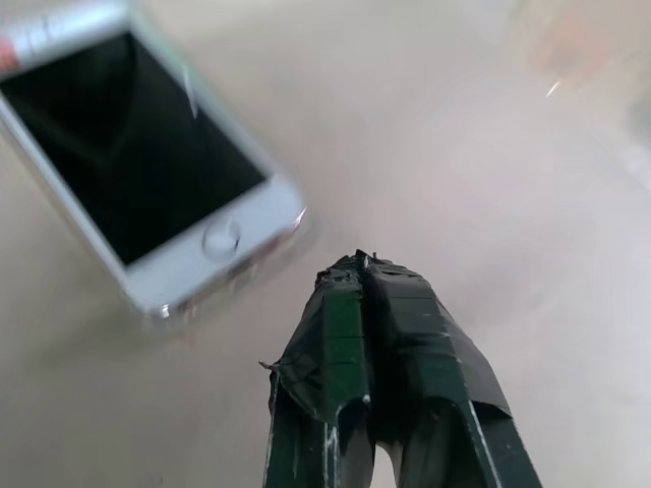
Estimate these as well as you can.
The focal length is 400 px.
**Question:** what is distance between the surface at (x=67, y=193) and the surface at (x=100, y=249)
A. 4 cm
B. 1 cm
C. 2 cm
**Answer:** C

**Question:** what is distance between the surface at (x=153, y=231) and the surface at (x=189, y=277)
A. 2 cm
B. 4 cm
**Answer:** A

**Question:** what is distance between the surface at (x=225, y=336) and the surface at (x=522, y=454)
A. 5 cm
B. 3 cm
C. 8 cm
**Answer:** C

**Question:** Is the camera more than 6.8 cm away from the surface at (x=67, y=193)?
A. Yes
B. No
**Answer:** A

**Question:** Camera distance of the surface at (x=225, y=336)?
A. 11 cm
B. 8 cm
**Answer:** A

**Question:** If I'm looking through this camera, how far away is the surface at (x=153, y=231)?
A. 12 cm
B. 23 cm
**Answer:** A

